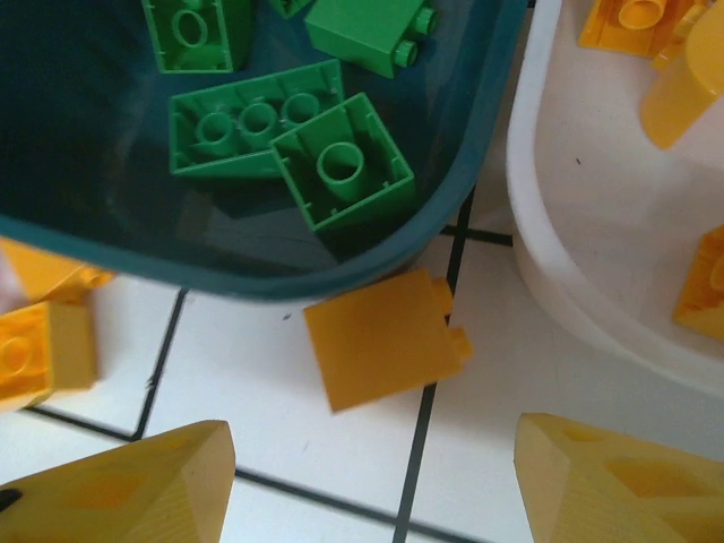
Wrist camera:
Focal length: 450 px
Drag the white tray near <543, 238> horizontally toward the nearest side edge of the frame. Which of its sides is at the back, left or right? Answer: left
In a top-bottom mirrored copy of this photo, which side shows the white tray near <543, 238>, left or right? Answer: right
